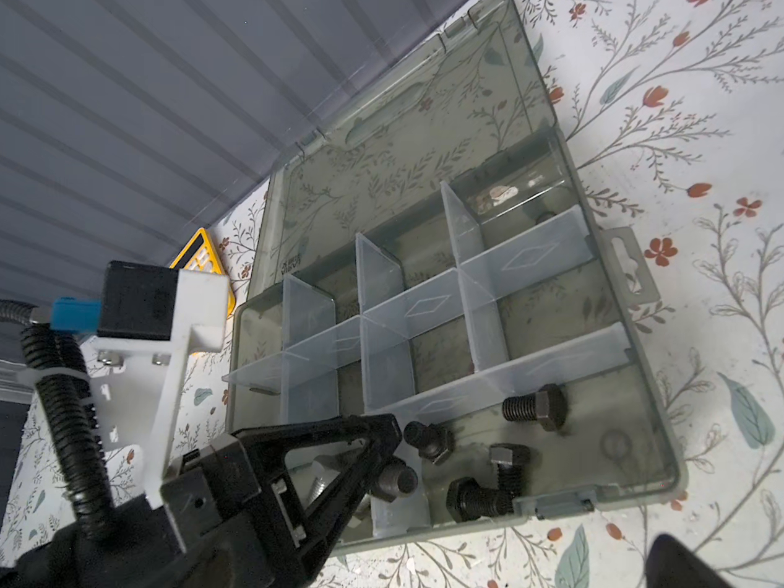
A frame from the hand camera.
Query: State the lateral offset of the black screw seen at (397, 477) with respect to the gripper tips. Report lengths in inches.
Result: 0.8 inches to the left.
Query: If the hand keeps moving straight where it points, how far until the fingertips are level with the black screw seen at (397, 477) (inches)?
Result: 3.8 inches.
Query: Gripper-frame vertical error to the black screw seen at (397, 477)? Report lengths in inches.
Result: 3.1 inches down.
